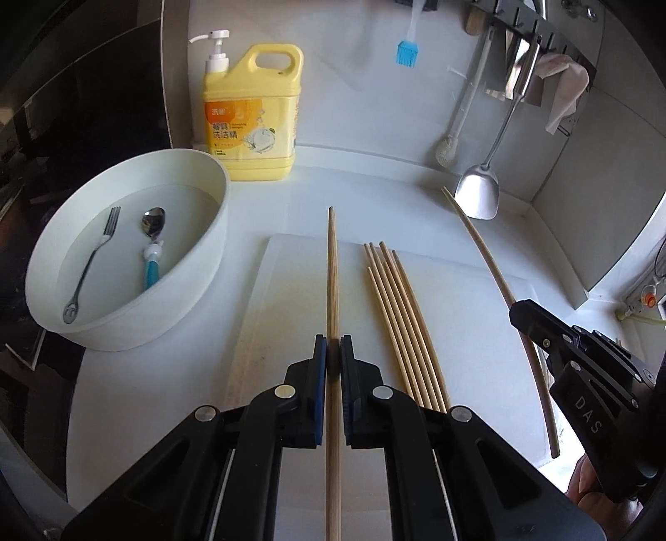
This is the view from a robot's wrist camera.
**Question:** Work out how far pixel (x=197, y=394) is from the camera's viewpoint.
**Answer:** 181 mm

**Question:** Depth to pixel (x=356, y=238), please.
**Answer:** 322 mm

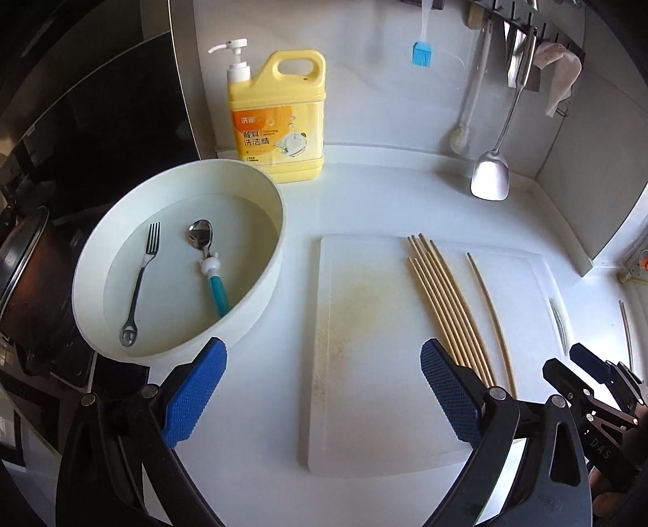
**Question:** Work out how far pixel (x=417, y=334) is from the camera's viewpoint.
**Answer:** 239 mm

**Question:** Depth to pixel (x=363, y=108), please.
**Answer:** 357 mm

